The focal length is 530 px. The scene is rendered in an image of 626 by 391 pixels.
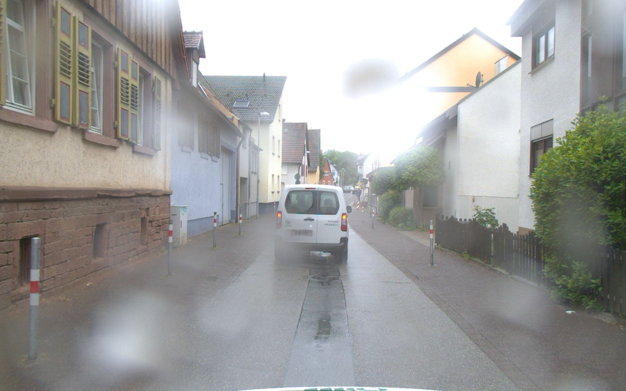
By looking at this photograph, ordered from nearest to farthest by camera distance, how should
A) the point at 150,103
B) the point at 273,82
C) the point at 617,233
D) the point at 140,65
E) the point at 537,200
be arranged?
the point at 617,233, the point at 537,200, the point at 140,65, the point at 150,103, the point at 273,82

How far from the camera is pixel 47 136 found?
6779 mm

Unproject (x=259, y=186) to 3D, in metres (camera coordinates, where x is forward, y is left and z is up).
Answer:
(32.84, 3.68, 0.35)

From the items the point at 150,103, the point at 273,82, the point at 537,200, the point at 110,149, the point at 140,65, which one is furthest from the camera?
the point at 273,82

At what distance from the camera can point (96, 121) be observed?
356 inches

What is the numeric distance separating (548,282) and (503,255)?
2134 mm

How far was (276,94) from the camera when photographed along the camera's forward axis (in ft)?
137

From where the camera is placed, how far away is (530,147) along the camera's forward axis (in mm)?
15053

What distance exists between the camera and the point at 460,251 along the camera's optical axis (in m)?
13.5

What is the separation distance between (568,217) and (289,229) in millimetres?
6350

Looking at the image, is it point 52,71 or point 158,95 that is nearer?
point 52,71

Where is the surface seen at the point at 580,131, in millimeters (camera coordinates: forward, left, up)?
(7493, -3733, 828)

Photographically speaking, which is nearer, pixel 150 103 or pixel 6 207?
pixel 6 207

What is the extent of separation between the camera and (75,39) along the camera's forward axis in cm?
742

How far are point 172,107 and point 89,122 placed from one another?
17.4 feet

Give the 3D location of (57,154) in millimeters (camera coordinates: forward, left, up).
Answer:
(7021, 3475, 479)

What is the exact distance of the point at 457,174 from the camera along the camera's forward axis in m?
23.8

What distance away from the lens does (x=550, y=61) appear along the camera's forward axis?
13.5 meters

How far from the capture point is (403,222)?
1042 inches

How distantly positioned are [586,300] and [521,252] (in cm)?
229

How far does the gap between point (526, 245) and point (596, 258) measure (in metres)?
2.25

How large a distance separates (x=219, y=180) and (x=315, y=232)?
11275 millimetres
